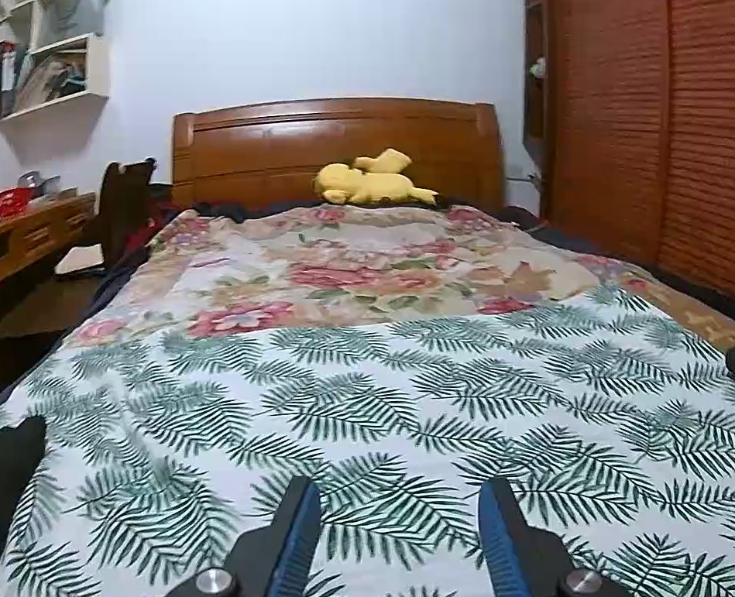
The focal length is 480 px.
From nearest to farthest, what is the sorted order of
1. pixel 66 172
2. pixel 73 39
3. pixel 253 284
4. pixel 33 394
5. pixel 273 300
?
1. pixel 33 394
2. pixel 273 300
3. pixel 253 284
4. pixel 73 39
5. pixel 66 172

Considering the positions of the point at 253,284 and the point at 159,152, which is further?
the point at 159,152

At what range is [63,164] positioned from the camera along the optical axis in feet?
6.24

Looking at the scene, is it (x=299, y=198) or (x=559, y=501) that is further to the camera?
(x=299, y=198)

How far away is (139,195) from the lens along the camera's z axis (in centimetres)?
152.2

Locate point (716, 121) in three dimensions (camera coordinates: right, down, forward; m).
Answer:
(0.834, -0.478, 0.884)

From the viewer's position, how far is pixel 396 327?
841mm

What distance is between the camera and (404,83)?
204.7cm

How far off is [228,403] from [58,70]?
1.95 metres

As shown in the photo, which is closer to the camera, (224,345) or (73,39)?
(224,345)

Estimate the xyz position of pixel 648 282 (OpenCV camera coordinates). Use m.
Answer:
(0.597, -0.053, 0.897)

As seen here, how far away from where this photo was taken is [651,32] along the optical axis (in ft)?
3.48

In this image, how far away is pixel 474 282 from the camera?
1.09 metres

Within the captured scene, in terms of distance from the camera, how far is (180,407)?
583 mm

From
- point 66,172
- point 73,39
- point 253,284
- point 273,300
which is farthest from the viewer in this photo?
point 66,172

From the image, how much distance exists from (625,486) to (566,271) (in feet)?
2.32

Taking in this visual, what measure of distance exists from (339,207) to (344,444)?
1.39m

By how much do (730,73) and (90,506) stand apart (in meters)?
1.42

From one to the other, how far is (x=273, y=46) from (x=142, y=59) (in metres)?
0.61

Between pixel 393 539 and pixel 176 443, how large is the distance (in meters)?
0.29

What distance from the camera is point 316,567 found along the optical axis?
323mm

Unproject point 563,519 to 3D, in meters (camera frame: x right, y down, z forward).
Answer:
(0.174, 0.193, 0.363)

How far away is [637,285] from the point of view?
2.908ft
